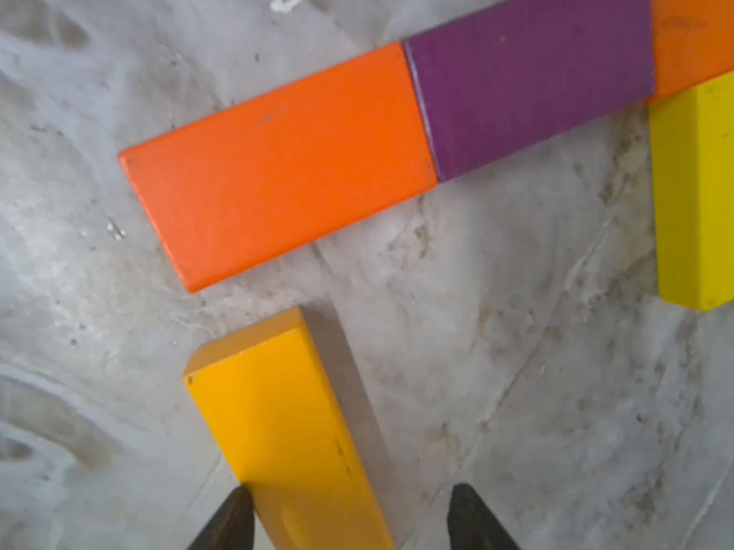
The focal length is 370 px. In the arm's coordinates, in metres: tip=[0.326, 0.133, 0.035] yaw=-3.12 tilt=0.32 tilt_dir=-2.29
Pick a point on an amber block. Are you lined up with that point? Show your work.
Amber block: at (292, 452)
Spot straight below the gripper: (352, 489)
Gap right in the picture ≈ -0.016 m
Gap up in the picture ≈ 0.013 m
Picture right, in the arm's axes = (cos(yaw), sin(yaw)) = (cos(-3.12), sin(-3.12)) = (-1.000, -0.022)
Picture up, in the arm's axes = (-sin(yaw), cos(yaw)) = (0.022, -1.000)
Move = gap right × picture right + gap up × picture up = -0.016 × (-1.000, -0.022) + 0.013 × (0.022, -1.000) = (0.016, -0.013) m
Goal = tip + move = (0.326, 0.133) + (0.016, -0.013) = (0.342, 0.120) m
Length of the move = √(0.016² + (-0.013)²) = 0.021 m
Lined up (within 0.02 m)? 0.021 ≥ 0.02, so no
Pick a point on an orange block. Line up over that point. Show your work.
Orange block: at (280, 163)
Spot straight below the gripper: (352, 489)
Gap right in the picture ≈ -0.016 m
Gap up in the picture ≈ 0.078 m
Picture right, in the arm's axes = (cos(yaw), sin(yaw)) = (cos(-3.12), sin(-3.12)) = (-1.000, -0.022)
Picture up, in the arm's axes = (-sin(yaw), cos(yaw)) = (0.022, -1.000)
Move = gap right × picture right + gap up × picture up = -0.016 × (-1.000, -0.022) + 0.078 × (0.022, -1.000) = (0.018, -0.078) m
Goal = tip + move = (0.326, 0.133) + (0.018, -0.078) = (0.344, 0.055) m
Length of the move = √(0.018² + (-0.078)²) = 0.080 m
Lined up already (within 0.02 m)? 0.080 ≥ 0.02, so no
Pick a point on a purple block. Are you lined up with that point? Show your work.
Purple block: at (529, 82)
Spot straight below the gripper: (352, 489)
Gap right in the picture ≈ 0.039 m
Gap up in the picture ≈ 0.096 m
Picture right, in the arm's axes = (cos(yaw), sin(yaw)) = (cos(-3.12), sin(-3.12)) = (-1.000, -0.022)
Picture up, in the arm's axes = (-sin(yaw), cos(yaw)) = (0.022, -1.000)
Move = gap right × picture right + gap up × picture up = 0.039 × (-1.000, -0.022) + 0.096 × (0.022, -1.000) = (-0.037, -0.097) m
Goal = tip + move = (0.326, 0.133) + (-0.037, -0.097) = (0.289, 0.036) m
Length of the move = √((-0.037)² + (-0.097)²) = 0.104 m
Lined up (within 0.02 m)? 0.104 ≥ 0.02, so no
